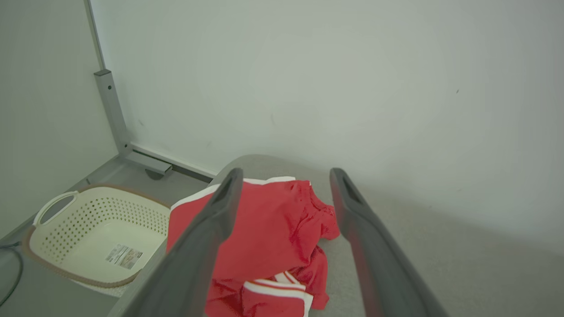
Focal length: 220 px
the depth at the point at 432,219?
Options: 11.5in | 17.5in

17.5in

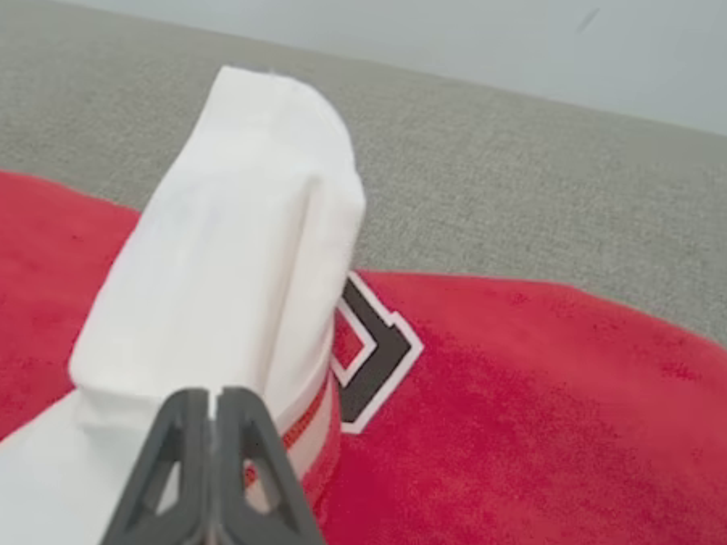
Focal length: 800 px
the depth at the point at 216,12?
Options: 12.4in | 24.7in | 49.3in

24.7in

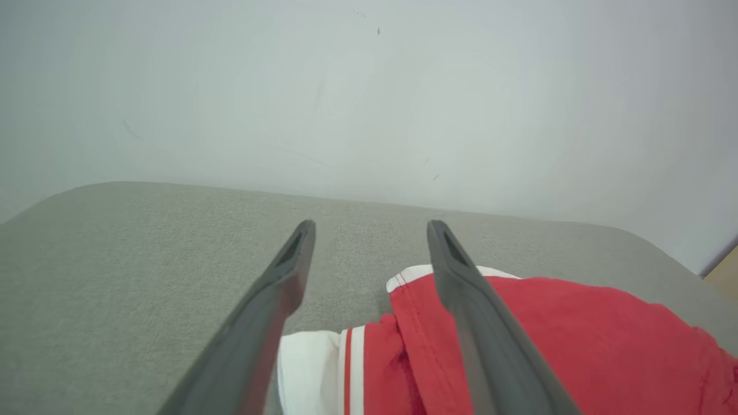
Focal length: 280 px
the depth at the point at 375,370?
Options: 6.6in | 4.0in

6.6in

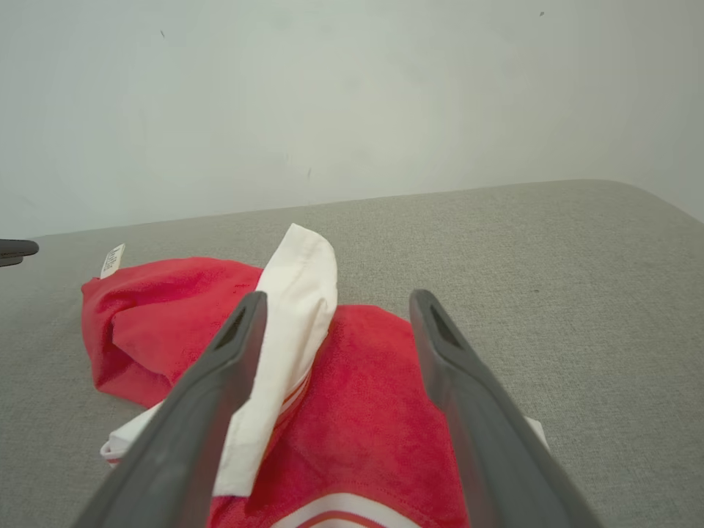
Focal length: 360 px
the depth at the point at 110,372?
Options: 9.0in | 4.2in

9.0in

